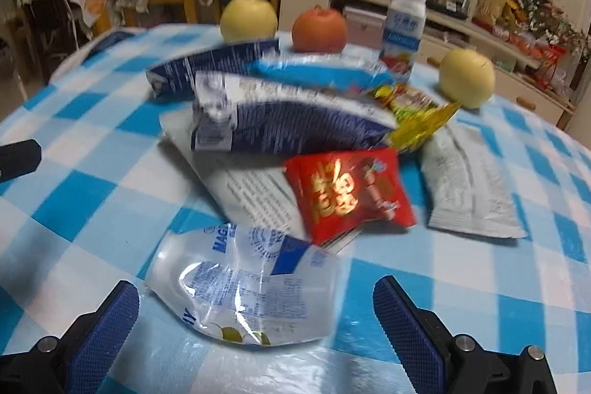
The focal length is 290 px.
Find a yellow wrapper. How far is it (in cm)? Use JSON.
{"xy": [419, 117], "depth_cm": 18.1}
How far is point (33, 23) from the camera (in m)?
1.030
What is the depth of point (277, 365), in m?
0.122
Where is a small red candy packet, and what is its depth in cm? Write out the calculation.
Pixel: (342, 191)
Opposite edges: (341, 152), (356, 227)
Size in pixels = sqrt((356 - 341)**2 + (227 - 152)**2) = 76 px
Actual size ~ 4.4 cm
Depth = focal length * actual size / size in pixels = 290 * 4.4 / 76 = 16.8 cm
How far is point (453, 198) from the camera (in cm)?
17.3
